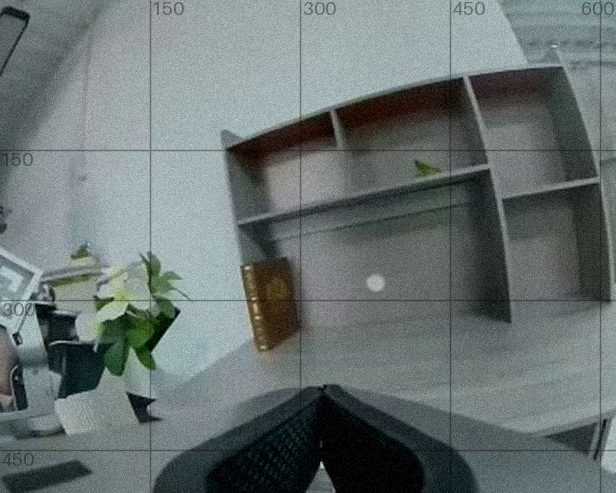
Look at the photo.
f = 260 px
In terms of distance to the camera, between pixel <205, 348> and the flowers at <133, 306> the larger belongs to pixel <205, 348>.
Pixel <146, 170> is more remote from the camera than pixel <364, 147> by 308 millimetres.
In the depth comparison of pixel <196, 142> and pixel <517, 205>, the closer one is pixel <517, 205>.
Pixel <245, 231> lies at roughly 707 millimetres from the camera.
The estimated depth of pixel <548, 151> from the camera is 511 millimetres.
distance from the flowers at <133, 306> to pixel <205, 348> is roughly 843 millimetres
